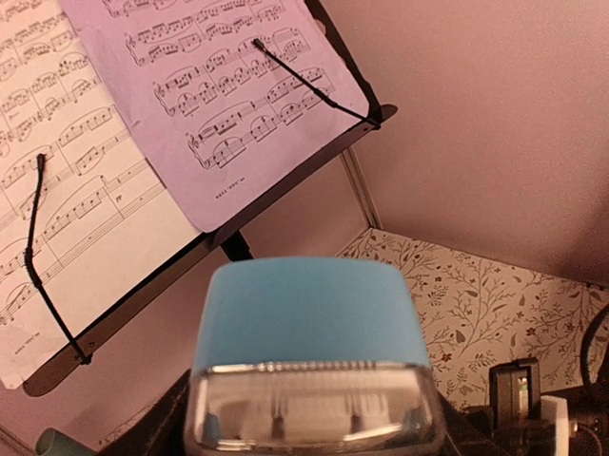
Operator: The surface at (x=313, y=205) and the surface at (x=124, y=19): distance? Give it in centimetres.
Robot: 71.5 cm
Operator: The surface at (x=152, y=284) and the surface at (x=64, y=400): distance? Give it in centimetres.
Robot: 70.4 cm
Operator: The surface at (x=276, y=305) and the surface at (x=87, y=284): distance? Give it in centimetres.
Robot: 16.6 cm
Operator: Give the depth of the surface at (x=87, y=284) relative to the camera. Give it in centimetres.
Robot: 17.2 cm
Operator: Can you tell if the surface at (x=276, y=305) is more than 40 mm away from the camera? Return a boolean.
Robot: true
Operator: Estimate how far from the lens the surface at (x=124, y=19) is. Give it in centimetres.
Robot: 18.2 cm
